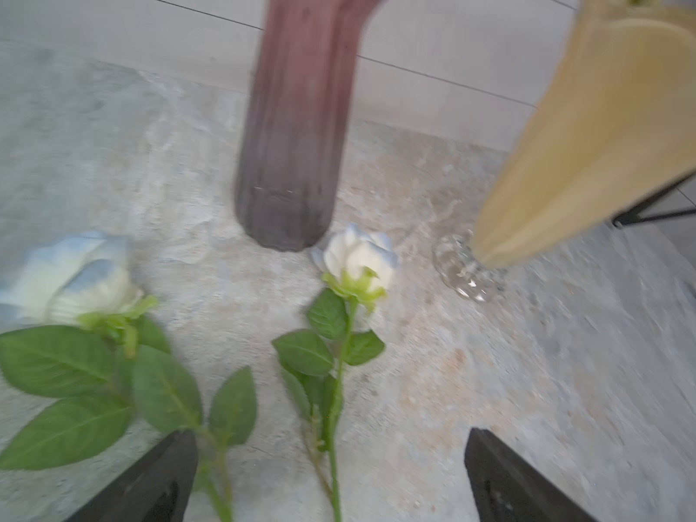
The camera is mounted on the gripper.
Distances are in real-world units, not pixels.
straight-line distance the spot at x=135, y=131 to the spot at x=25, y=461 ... 31 cm
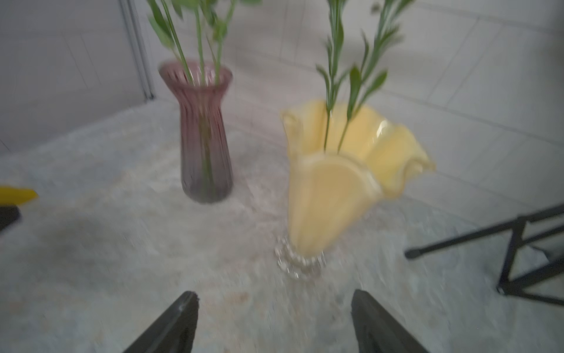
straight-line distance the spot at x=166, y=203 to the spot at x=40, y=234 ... 19 cm
